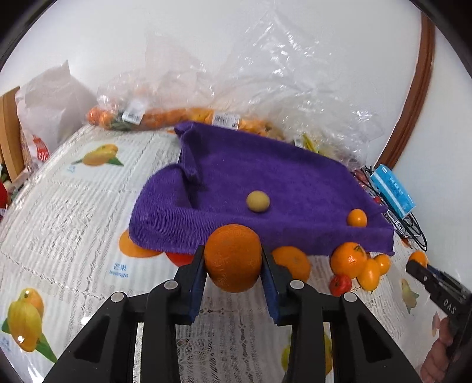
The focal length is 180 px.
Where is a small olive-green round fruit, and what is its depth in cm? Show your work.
Pixel: (258, 201)
Edges: (246, 201), (269, 201)
Apparent size = 269 - 246 = 23 px
Physical size ~ 2.6 cm
Depth = focal length * physical size / apparent size = 180 * 2.6 / 23 = 20.3 cm
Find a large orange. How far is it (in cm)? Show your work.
Pixel: (233, 249)
Edges: (204, 258), (261, 258)
Apparent size = 261 - 204 = 57 px
Physical size ~ 3.3 cm
Depth = focal length * physical size / apparent size = 180 * 3.3 / 57 = 10.4 cm
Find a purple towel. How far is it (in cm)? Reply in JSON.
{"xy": [199, 194], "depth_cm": 20.1}
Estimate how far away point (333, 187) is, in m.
0.32
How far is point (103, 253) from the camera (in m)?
0.12
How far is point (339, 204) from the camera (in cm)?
28.2
